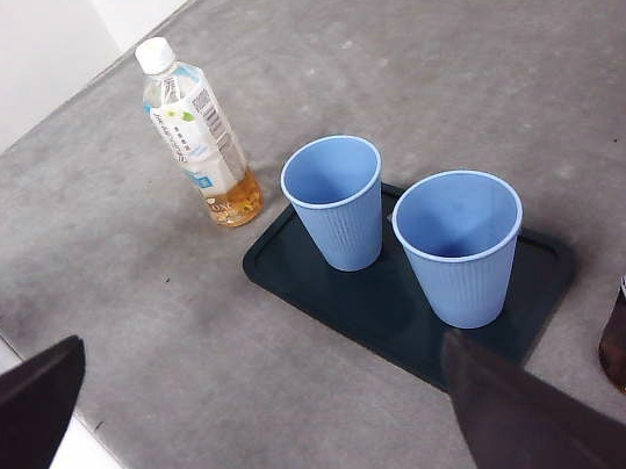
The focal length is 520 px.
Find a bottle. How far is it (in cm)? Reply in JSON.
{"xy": [180, 105], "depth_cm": 46.8}
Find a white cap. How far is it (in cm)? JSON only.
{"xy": [155, 55], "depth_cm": 45.1}
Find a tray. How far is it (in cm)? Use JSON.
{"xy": [376, 304], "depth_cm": 45.5}
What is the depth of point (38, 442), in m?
0.102
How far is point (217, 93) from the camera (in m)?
0.763
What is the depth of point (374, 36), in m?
0.724
